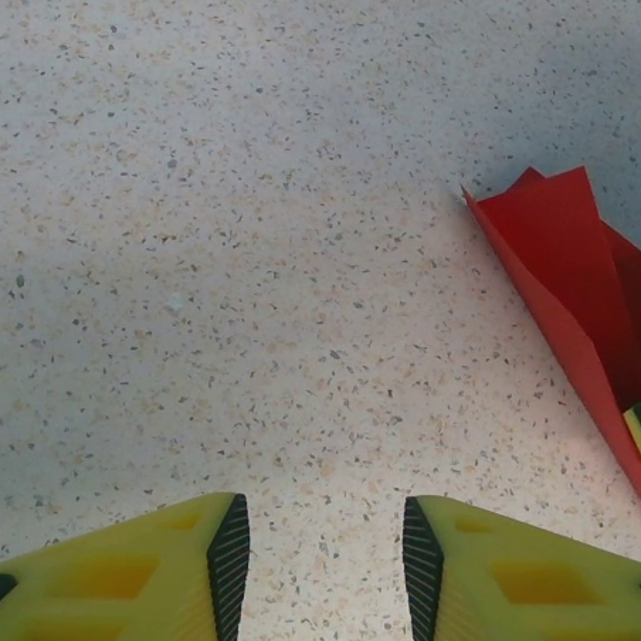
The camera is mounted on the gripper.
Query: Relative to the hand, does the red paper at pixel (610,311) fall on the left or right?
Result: Looks like right.
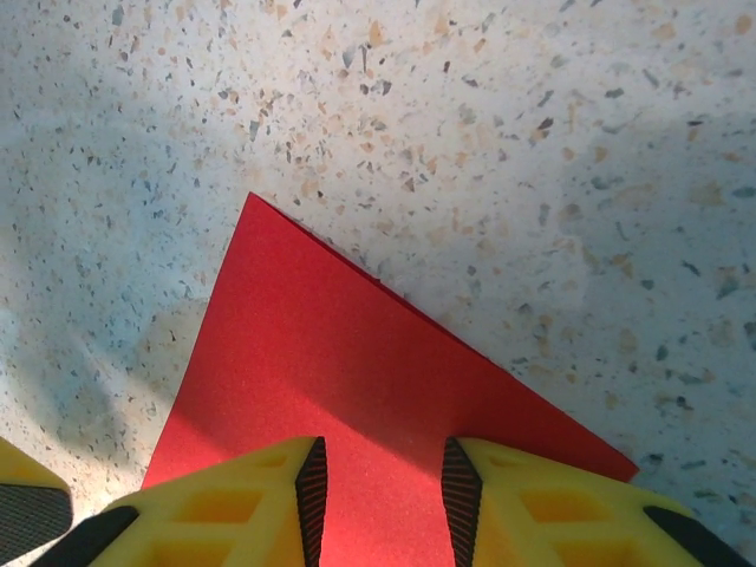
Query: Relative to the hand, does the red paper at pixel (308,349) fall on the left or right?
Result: Looks like left.
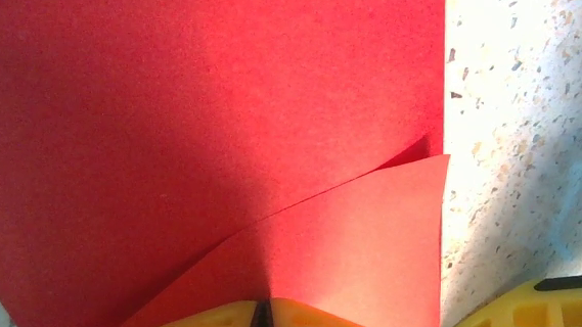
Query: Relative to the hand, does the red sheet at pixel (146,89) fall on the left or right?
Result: Looks like left.
